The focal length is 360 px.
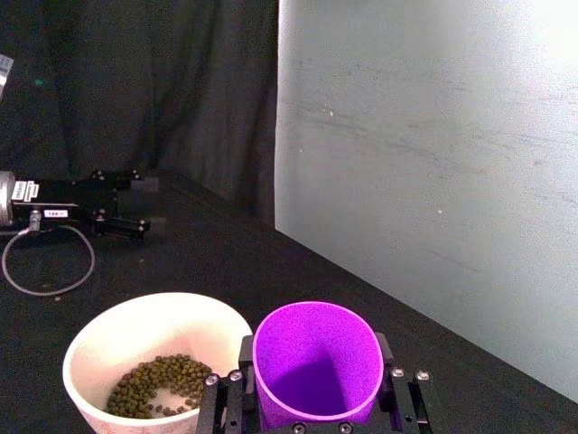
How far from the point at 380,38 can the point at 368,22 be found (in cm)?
5.0

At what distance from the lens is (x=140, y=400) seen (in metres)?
0.290

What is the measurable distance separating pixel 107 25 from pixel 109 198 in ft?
1.724

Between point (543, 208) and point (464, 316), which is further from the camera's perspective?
point (464, 316)

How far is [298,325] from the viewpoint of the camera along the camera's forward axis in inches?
6.30

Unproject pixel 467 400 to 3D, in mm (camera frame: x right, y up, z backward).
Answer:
(176, -181, -347)

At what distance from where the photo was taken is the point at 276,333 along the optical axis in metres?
0.157

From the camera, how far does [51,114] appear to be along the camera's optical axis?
2.417ft

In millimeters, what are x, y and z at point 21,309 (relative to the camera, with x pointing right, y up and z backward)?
(-300, -103, -396)

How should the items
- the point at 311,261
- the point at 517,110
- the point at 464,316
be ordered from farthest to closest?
the point at 464,316, the point at 517,110, the point at 311,261

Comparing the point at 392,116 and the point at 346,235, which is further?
the point at 346,235

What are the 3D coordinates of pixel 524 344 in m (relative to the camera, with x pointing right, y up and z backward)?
(0.440, -0.238, -0.657)

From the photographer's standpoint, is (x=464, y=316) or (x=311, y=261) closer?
(x=311, y=261)

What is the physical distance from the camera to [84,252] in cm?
51.2

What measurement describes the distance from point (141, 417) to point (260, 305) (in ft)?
0.653

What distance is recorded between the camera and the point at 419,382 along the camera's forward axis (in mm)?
132

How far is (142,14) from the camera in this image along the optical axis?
29.70 inches

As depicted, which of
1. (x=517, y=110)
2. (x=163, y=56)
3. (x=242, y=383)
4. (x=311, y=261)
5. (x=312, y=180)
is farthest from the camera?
(x=312, y=180)

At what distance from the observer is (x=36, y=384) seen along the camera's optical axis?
1.017ft

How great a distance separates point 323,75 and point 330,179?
0.254 metres

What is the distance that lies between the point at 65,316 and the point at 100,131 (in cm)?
53.8

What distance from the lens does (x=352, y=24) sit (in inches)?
30.79

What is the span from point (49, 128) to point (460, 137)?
832mm
